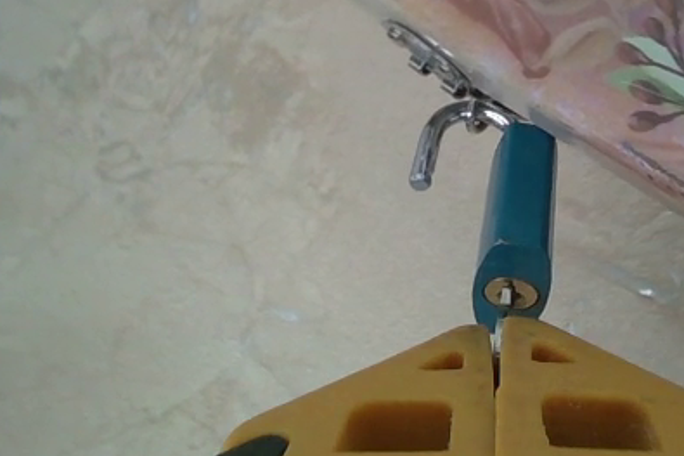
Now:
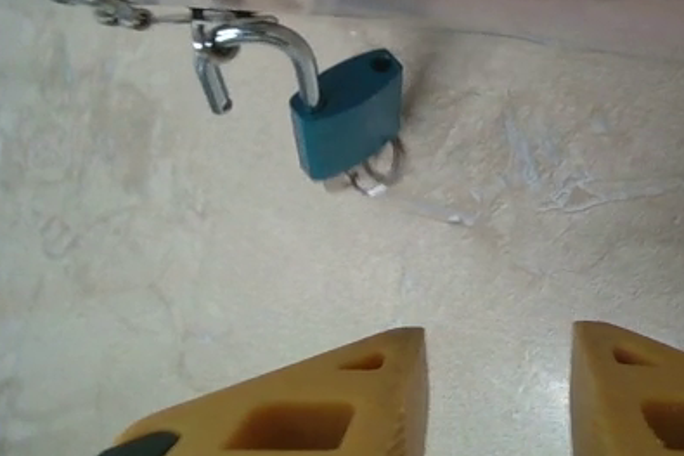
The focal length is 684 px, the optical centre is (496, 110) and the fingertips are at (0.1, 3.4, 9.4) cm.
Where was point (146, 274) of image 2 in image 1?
[231, 233]
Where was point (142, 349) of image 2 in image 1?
[200, 304]
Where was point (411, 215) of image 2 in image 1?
[593, 274]
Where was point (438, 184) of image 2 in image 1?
[634, 256]
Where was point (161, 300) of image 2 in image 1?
[244, 264]
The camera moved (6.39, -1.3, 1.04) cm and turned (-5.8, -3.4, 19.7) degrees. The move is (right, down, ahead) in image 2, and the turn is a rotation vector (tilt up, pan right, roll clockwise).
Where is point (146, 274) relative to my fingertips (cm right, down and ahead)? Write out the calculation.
Match in image 1: (231, 233)
Lens distortion: small
Without the rotation = (231, 233) rotated by (5.8, 3.4, -19.7) degrees = (323, 234)
Shift in x = 323 - 146 = 177 px
Pixels from centre = 323 - 496 = -173 px
Depth = (focal length · move right - pixels from centre · move ahead) / shift = (684 · 6.39 - (-173) · 1.04) / 177 = (4370.76 - (-179.92)) / 177 = 4550.68 / 177 = 25.7 cm
Right of the camera ≈ -13.3 cm
Down from the camera ≈ 6.2 cm
From the fingertips = (right, down, depth) - fingertips = (-13.3, 6.2, 25.7) - (0.1, 3.4, 9.4) = (-13.4, 2.8, 16.3) cm
If I closed now, would that point be between the fingertips? no
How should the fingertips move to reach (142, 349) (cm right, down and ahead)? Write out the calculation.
Match in image 1: (200, 304)
Lens distortion: small
Without the rotation = (200, 304) rotated by (5.8, 3.4, -19.7) degrees = (321, 306)
Shift in x = 321 - 142 = 179 px
Pixels from centre = 321 - 496 = -175 px
Depth = (focal length · move right - pixels from centre · move ahead) / shift = (684 · 6.39 - (-175) · 1.04) / 179 = (4370.76 - (-182)) / 179 = 4552.76 / 179 = 25.4 cm
Right of the camera ≈ -13.3 cm
Down from the camera ≈ 9.0 cm
From the fingertips = (right, down, depth) - fingertips = (-13.3, 9.0, 25.4) - (0.1, 3.4, 9.4) = (-13.4, 5.6, 16.0) cm
If I closed now, would that point be between the fingertips? no
